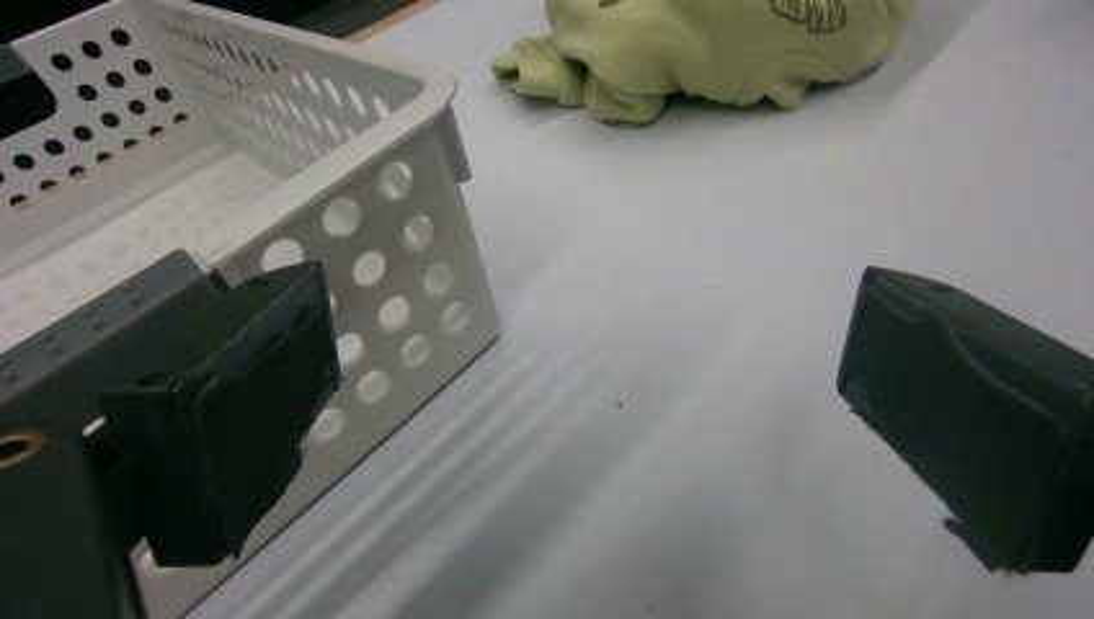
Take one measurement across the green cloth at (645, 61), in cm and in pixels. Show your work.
Real span ≈ 18.2 cm
Endpoints: (494, 61), (878, 61)
Span in the image = 878 − 494 = 384 px
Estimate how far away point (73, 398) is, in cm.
8.5
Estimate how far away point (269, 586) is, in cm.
13.8
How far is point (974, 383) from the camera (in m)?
0.067
